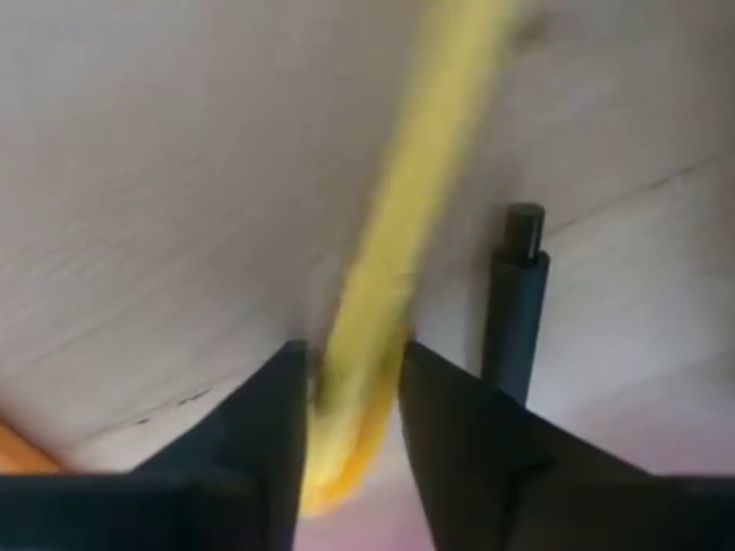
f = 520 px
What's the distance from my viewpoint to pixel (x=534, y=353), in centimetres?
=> I'd estimate 10.7 centimetres.
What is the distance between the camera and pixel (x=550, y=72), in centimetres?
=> Roughly 8.5 centimetres from the viewpoint.
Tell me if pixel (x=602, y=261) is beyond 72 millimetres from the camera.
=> yes
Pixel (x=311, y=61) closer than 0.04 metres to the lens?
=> no
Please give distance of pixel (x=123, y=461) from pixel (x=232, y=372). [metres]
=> approx 0.036 metres
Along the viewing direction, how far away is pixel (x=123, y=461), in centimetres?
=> Roughly 11.1 centimetres from the viewpoint.
